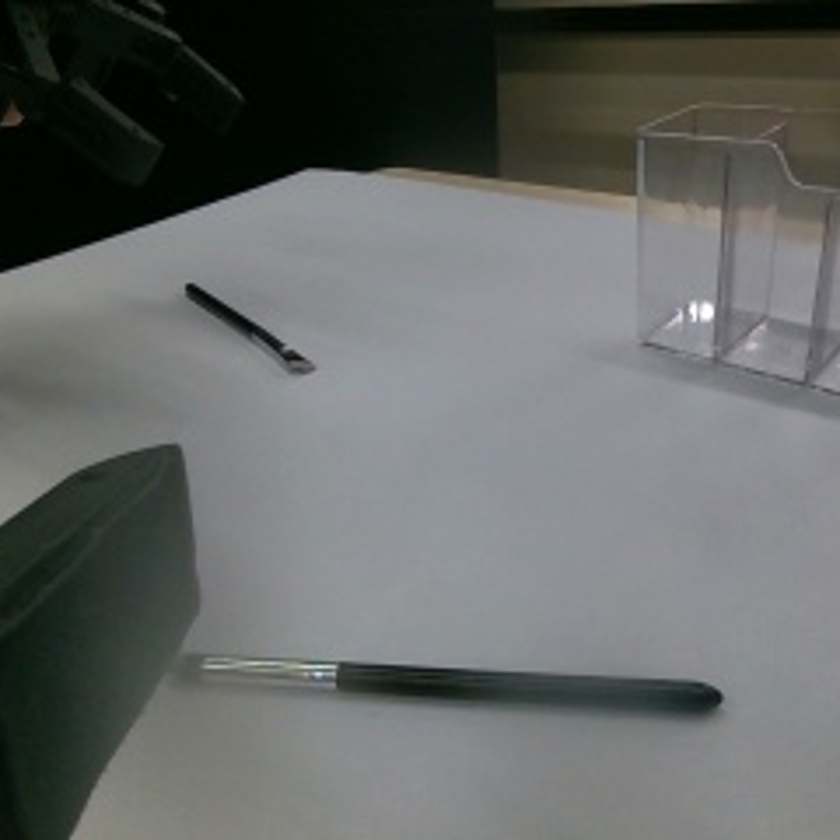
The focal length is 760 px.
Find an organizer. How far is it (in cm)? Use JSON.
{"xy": [810, 253], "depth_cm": 29.4}
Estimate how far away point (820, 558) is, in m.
0.239
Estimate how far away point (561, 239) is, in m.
0.509
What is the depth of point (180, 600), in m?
0.083
